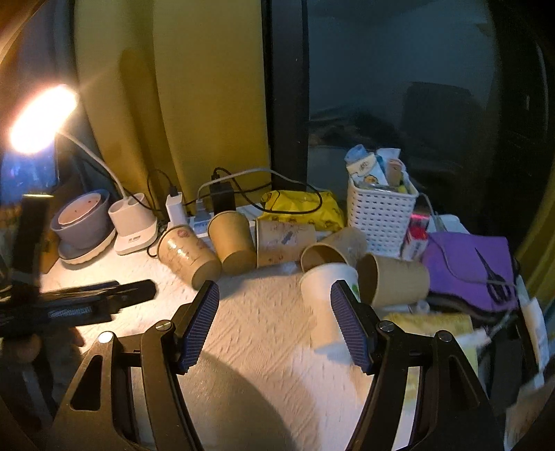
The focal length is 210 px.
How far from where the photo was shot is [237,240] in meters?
0.292

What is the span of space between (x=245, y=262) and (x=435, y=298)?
27.3 centimetres

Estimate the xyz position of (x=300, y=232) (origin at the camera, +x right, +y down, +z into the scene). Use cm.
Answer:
(3.6, 0.8, 29.8)

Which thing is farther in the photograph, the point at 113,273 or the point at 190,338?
the point at 113,273

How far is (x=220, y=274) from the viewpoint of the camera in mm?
296

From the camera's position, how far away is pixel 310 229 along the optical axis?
306mm

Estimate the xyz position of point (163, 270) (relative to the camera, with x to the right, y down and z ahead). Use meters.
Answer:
(-0.186, 0.072, 0.316)

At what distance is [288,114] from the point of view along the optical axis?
13.15 inches

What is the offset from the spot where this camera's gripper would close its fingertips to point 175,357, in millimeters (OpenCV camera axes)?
(-37, 11, -68)

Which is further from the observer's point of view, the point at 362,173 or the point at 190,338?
the point at 362,173

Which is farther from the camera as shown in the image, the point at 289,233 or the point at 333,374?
the point at 289,233

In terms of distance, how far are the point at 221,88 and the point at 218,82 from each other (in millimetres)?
13

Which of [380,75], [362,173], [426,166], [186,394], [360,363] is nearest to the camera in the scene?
[360,363]

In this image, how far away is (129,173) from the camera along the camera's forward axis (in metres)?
0.333

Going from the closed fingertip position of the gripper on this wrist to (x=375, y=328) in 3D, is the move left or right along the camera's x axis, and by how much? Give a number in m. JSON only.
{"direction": "right", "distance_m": 0.039}

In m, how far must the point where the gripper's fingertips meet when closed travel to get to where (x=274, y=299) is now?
0.156

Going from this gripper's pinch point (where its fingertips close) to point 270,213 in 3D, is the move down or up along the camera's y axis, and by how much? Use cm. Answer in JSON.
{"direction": "up", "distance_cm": 5.7}

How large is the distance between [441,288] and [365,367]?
251mm

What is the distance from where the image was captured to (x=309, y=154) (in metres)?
0.415

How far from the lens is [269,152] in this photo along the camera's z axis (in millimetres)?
360

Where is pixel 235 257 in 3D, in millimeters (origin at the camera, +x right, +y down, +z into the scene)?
(-54, 42, 284)

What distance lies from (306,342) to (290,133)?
1.080ft

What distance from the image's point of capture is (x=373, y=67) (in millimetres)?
304

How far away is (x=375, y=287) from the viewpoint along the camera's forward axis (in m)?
0.222

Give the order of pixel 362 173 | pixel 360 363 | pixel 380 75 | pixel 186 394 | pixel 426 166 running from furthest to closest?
pixel 426 166 > pixel 380 75 > pixel 362 173 > pixel 186 394 > pixel 360 363

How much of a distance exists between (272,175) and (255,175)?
3.6cm

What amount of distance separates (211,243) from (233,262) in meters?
0.073
